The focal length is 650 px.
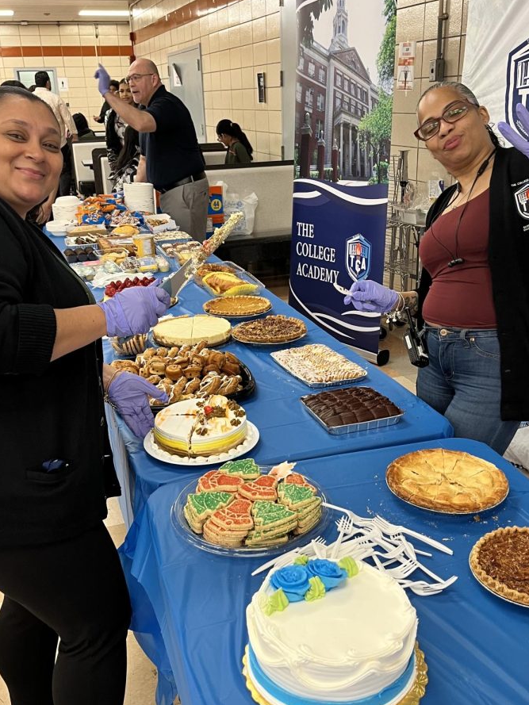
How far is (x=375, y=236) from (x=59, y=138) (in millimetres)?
2915

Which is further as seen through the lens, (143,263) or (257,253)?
(257,253)

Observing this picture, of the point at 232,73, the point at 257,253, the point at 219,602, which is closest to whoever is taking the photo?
the point at 219,602

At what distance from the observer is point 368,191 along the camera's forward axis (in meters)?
4.00

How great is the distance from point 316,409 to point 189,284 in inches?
64.9

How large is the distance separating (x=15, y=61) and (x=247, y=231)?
11.0 m

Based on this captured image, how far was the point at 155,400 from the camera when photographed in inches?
72.6

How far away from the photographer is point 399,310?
92.6 inches

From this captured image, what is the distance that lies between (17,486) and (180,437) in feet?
1.55

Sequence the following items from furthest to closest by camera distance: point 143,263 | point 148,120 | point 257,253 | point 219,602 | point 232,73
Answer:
point 232,73 > point 257,253 > point 148,120 > point 143,263 > point 219,602

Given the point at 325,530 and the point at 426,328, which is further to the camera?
the point at 426,328

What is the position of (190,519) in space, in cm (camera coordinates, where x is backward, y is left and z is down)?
(-130, 15, 34)

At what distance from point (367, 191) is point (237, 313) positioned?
5.69 ft

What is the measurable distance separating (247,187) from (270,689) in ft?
18.8

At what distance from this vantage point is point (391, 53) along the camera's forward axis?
12.2 ft

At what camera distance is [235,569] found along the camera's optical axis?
120 centimetres

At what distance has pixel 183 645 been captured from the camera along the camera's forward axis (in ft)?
3.41

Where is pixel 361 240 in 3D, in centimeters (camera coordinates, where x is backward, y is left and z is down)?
(-413, -61, -70)

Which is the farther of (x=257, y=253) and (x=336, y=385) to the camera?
(x=257, y=253)

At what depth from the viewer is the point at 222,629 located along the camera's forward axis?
1061 millimetres

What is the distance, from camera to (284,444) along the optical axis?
1.68 m

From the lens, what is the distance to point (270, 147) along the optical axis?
23.3 ft

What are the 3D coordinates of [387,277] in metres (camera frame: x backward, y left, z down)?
(-5.16, -0.97, -0.58)
